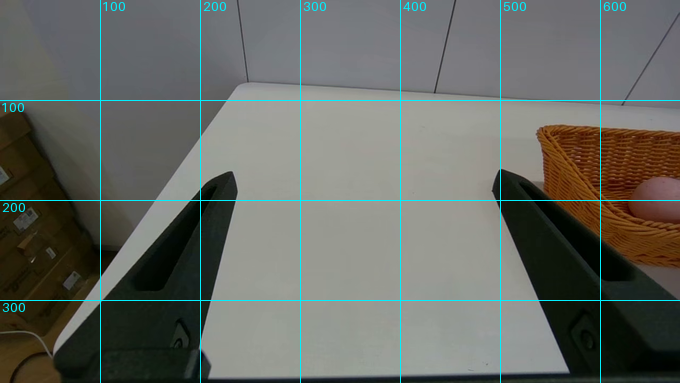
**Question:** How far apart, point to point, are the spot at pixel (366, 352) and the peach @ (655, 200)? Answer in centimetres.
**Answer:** 38.7

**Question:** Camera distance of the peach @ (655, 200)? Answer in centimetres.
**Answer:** 40.1

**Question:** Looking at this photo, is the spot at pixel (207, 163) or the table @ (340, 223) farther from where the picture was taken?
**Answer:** spot at pixel (207, 163)

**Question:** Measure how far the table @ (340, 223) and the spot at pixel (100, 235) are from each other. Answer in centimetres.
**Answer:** 103.1

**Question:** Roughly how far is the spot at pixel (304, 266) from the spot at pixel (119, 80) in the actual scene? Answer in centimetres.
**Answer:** 65.0

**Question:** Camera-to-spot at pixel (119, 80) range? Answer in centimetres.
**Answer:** 71.9

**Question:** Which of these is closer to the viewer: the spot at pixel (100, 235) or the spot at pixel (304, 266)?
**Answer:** spot at pixel (304, 266)

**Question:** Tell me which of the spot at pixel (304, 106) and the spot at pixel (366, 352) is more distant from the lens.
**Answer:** spot at pixel (304, 106)

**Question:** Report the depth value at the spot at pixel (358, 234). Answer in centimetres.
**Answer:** 39.8

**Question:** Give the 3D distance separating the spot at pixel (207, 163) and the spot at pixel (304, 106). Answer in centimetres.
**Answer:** 22.5

